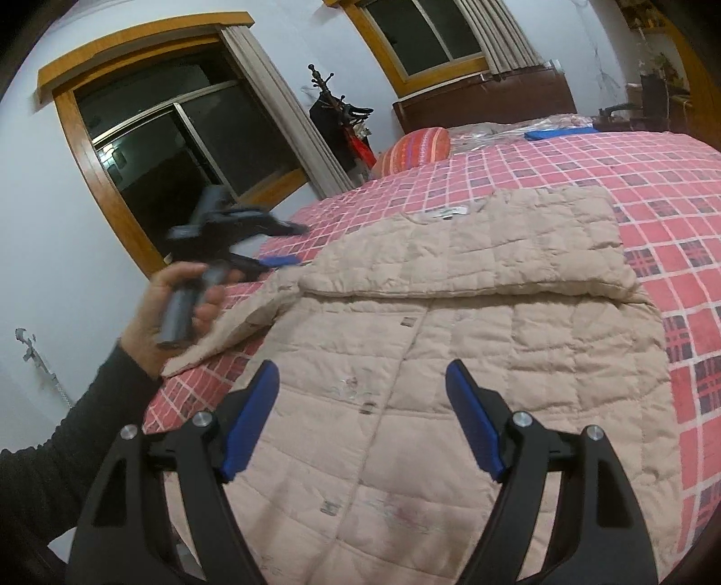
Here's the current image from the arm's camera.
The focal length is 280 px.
Checking: how far is the spot at (289,146) from my camera right now?
Answer:
2258mm
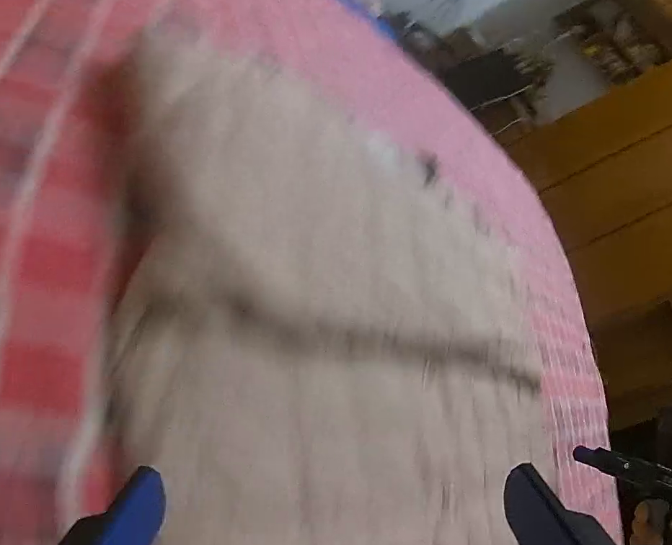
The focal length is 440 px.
Checking: how far is the spot at (590,191) from my camera right now?
Answer:
2248mm
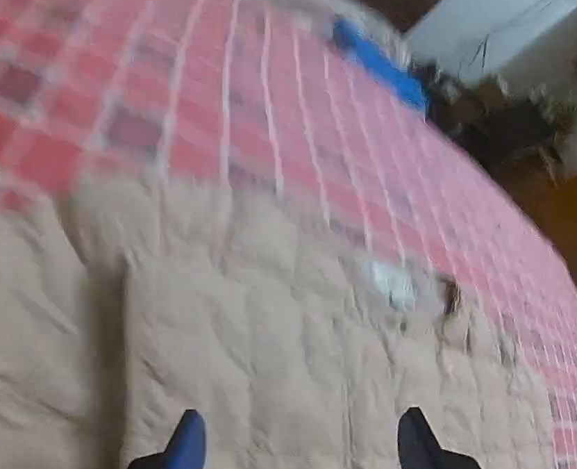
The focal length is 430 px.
Checking: how far is the spot at (373,111) from my camera right now?
Answer:
628mm
